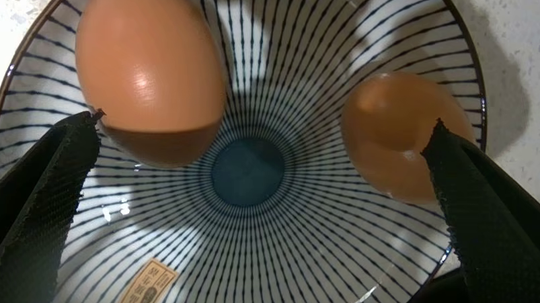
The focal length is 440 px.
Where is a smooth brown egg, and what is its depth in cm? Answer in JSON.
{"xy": [400, 97], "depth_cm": 14.4}
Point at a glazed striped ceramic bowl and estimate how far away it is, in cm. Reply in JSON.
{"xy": [290, 256], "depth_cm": 18.8}
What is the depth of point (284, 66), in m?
0.170
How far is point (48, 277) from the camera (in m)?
0.092
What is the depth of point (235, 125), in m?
0.174
